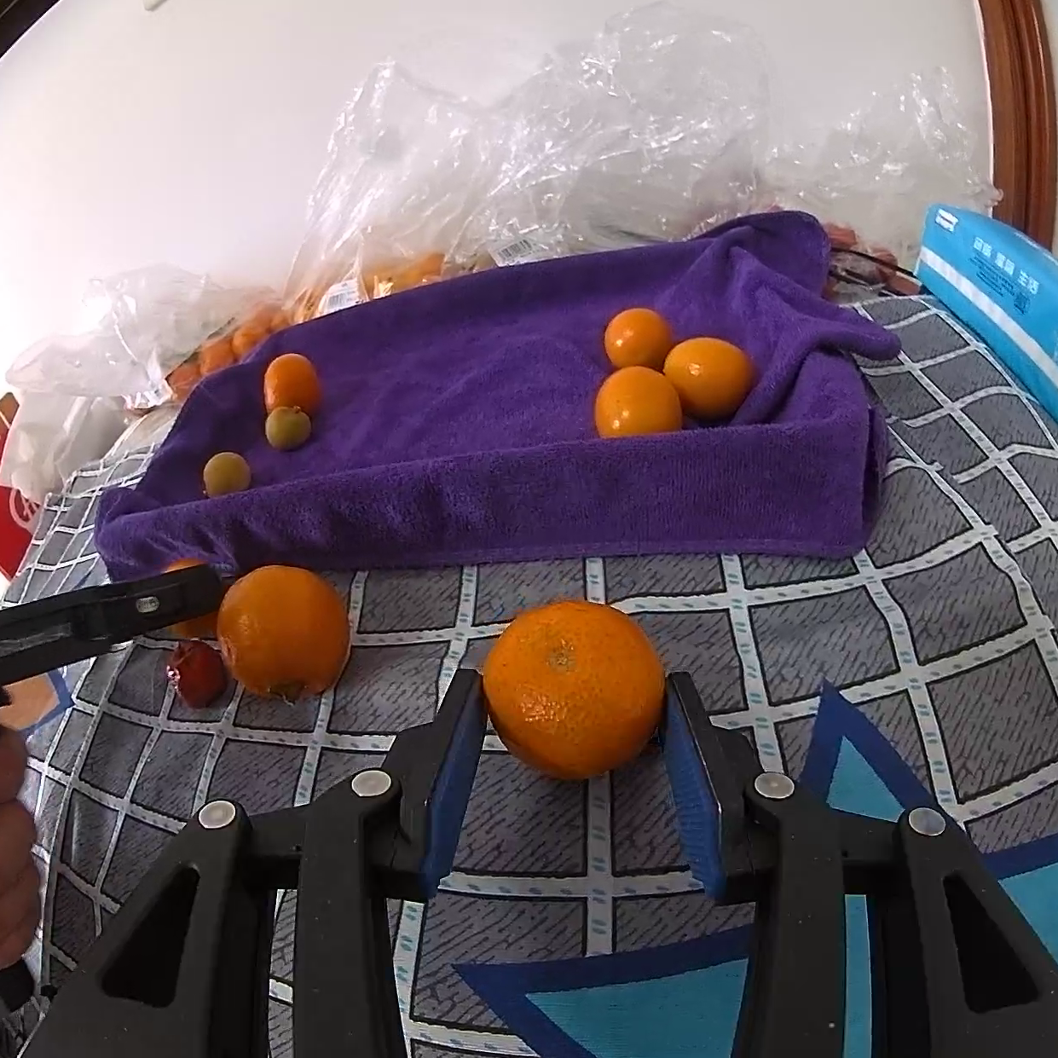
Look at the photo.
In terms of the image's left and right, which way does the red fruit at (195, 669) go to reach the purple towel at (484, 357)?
right
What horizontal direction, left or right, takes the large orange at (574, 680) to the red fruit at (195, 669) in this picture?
left
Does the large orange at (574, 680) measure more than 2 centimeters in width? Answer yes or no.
yes
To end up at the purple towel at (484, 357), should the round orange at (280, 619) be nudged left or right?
right
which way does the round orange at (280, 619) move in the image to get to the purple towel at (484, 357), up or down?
up
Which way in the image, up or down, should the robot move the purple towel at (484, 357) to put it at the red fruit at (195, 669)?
down
